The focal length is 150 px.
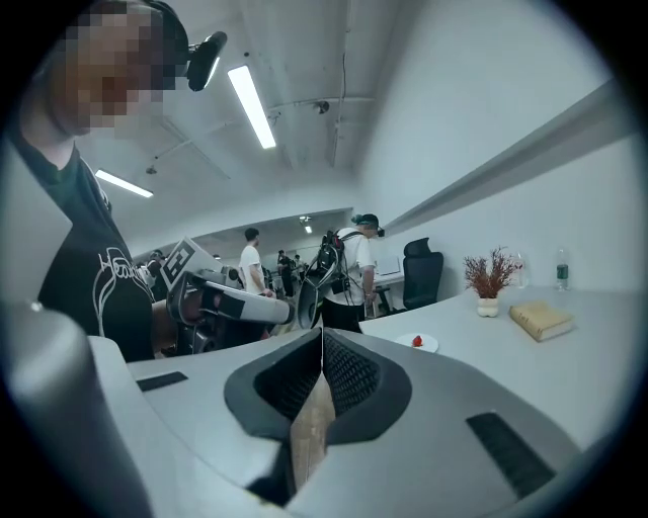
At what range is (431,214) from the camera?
128.5 cm

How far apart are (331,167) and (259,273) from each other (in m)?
2.612

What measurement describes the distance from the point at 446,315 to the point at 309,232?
4.255 metres

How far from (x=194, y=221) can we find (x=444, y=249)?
4.596 meters

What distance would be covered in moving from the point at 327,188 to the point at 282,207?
3.288 ft

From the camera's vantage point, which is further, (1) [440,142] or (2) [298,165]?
(2) [298,165]

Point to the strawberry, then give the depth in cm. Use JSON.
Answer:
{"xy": [416, 341], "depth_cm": 43.4}

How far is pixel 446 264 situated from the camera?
119.5 centimetres

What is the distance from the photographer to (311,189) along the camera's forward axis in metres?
3.011

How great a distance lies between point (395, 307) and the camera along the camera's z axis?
2.461 metres

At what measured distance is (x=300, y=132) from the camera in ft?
6.847

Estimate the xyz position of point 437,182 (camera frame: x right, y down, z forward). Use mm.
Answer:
(883, -579, 961)

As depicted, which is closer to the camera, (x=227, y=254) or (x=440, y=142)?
(x=440, y=142)

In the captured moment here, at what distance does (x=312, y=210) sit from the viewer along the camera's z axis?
9.917 feet

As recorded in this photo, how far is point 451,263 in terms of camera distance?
1.128m

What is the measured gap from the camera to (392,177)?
5.359 ft

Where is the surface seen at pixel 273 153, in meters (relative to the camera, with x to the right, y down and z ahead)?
(-0.961, -1.987, 2.527)
